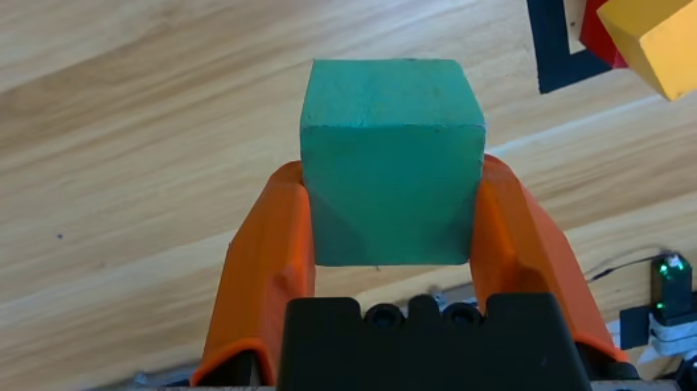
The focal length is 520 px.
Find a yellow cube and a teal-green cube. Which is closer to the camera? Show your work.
Yellow cube: pixel (676, 25), depth ≈ 21.2 cm
Teal-green cube: pixel (393, 130), depth ≈ 11.3 cm
Depths: 11.3 < 21.2
Closer: teal-green cube
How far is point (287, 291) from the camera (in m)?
0.10
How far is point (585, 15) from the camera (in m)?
0.29
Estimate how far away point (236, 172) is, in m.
0.33
